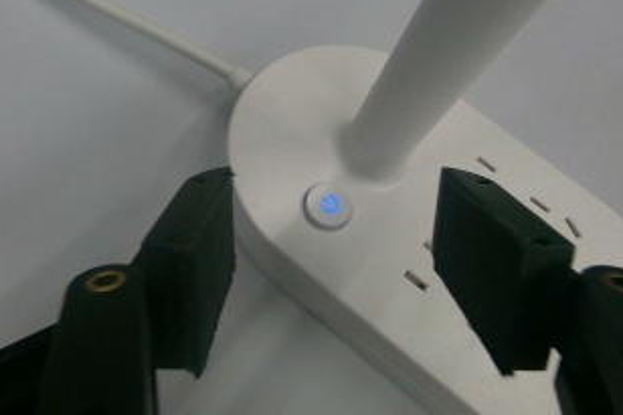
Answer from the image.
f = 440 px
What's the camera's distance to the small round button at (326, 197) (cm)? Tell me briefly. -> 14 centimeters or so.
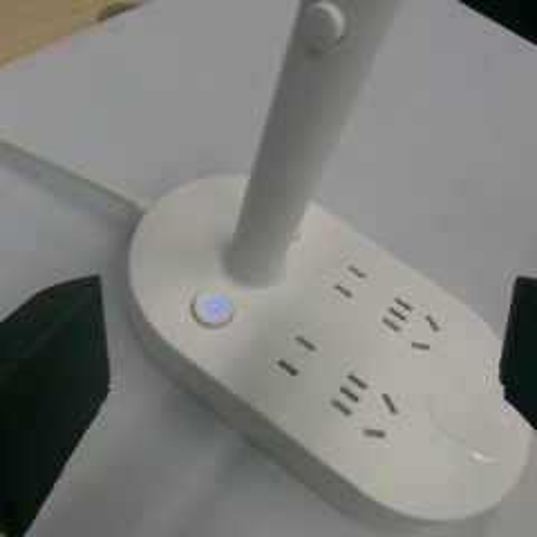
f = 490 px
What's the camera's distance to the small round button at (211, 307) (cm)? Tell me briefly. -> 19 centimeters or so.
